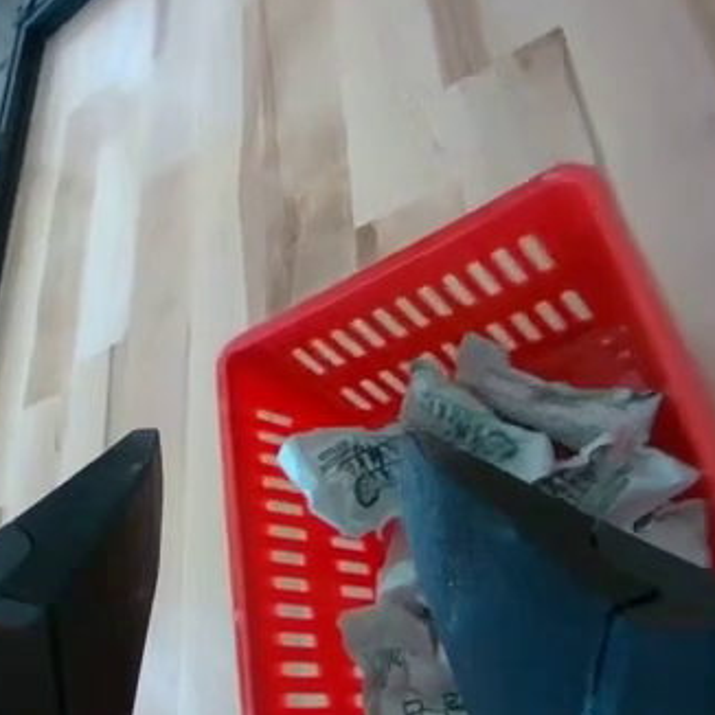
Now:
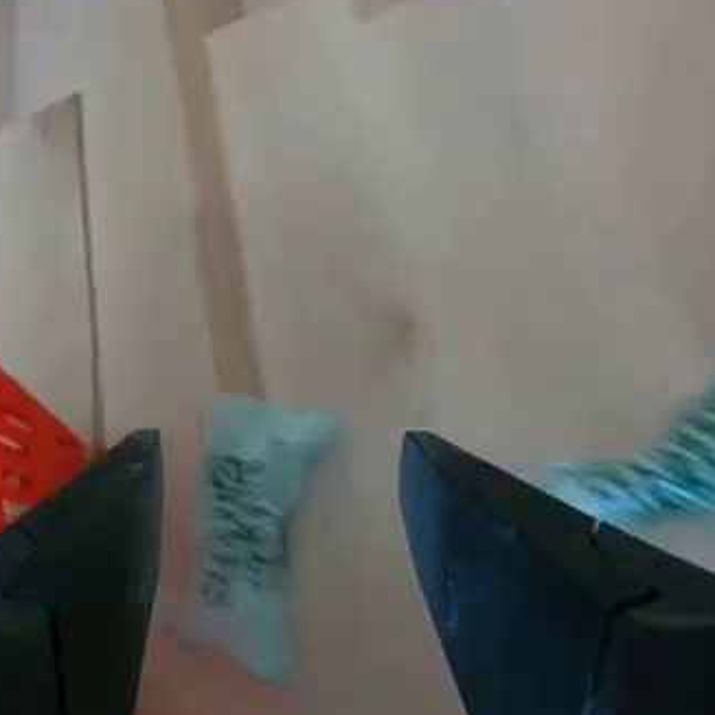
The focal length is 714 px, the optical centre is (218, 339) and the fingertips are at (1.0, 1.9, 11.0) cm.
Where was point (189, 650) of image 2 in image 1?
out of view
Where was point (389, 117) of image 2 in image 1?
out of view
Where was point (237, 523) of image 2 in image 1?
out of view
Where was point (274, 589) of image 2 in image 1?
out of view
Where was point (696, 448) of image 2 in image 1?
out of view
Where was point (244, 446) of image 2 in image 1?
out of view
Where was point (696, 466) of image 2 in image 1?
out of view
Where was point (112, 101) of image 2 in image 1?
[602, 28]
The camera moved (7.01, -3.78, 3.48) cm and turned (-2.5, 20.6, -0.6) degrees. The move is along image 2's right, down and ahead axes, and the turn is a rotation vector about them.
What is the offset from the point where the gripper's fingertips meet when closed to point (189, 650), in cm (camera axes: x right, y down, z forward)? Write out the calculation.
Same point in image 1: out of view, so can't triangulate
Depth ≈ 15.3 cm
Right of the camera = (x − centre x) × depth / focal length = (189 − 218) × 15.3 / 714 = -0.6 cm
Down from the camera = (y − centre y) × depth / focal length = (650 − 339) × 15.3 / 714 = 6.7 cm
From the fingertips = (right, down, depth) − fingertips = (-0.6, 6.7, 15.3) − (1.0, 1.9, 11.0) = (-1.6, 4.8, 4.3) cm
Between the fingers? no
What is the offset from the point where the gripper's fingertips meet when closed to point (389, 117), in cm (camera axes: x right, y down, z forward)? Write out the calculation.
Same point in image 1: out of view, so can't triangulate
Depth ≈ 17.8 cm
Right of the camera = (x − centre x) × depth / focal length = (389 − 218) × 17.8 / 714 = 4.3 cm
Down from the camera = (y − centre y) × depth / focal length = (117 − 339) × 17.8 / 714 = -5.5 cm
From the fingertips = (right, down, depth) − fingertips = (4.3, -5.5, 17.8) − (1.0, 1.9, 11.0) = (3.3, -7.4, 6.8) cm
Between the fingers? no
